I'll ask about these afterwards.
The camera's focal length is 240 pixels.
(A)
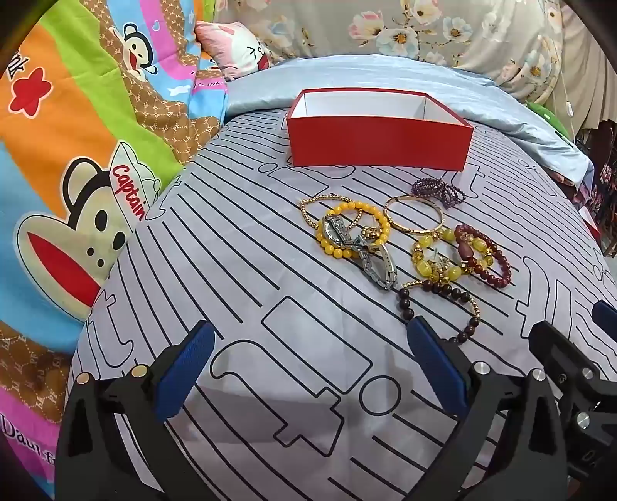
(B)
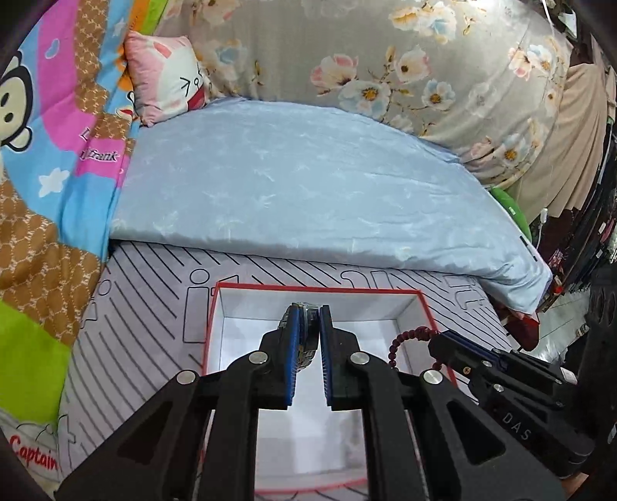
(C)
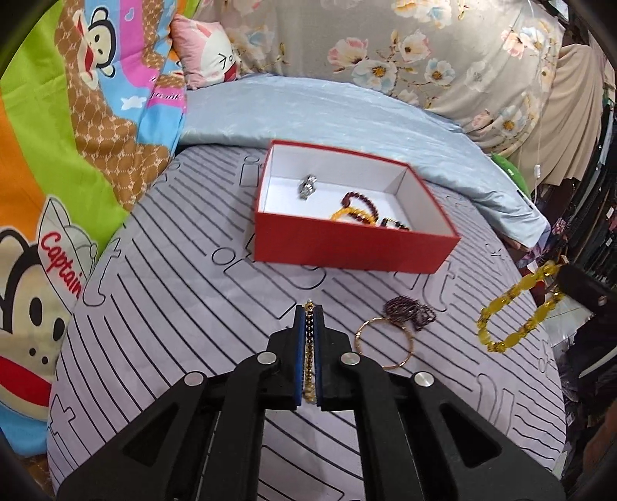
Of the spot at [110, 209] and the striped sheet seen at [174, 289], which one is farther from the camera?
spot at [110, 209]
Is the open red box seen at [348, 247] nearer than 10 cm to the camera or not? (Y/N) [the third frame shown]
N.
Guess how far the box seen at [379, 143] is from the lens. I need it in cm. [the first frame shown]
24
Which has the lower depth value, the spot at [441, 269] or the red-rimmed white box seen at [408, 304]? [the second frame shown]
red-rimmed white box seen at [408, 304]
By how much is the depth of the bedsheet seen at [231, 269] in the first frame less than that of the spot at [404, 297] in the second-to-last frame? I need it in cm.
7
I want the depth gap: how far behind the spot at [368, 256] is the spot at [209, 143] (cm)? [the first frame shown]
20
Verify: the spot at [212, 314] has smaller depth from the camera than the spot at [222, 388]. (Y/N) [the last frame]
N.
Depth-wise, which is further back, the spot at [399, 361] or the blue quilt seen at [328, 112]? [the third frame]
blue quilt seen at [328, 112]
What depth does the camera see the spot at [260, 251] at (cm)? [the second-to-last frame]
31
